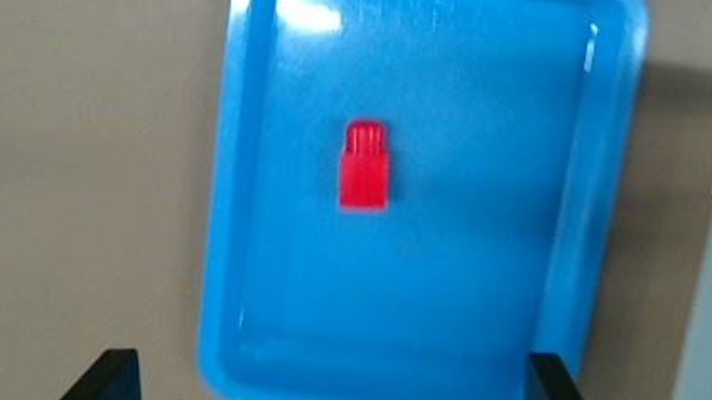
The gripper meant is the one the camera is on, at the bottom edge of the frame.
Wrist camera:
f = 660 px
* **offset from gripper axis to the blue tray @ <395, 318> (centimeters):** right 2.6, down 9.3
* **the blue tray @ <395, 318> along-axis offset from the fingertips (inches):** 12.2
